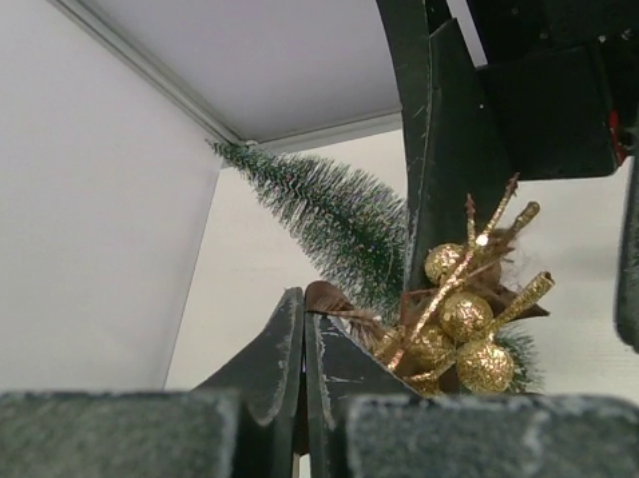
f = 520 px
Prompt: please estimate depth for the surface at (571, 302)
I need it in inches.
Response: The surface at (571, 302) sits about 23.1 inches away.

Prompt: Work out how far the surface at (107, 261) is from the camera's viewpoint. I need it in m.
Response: Estimated at 0.812 metres.

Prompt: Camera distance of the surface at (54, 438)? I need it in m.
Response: Close to 0.032 metres.

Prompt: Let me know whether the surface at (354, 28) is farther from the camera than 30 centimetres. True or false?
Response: True

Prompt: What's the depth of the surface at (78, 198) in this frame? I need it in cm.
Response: The surface at (78, 198) sits about 77.8 centimetres away.

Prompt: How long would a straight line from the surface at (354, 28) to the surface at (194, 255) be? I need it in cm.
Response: I'd say 48.7 centimetres.

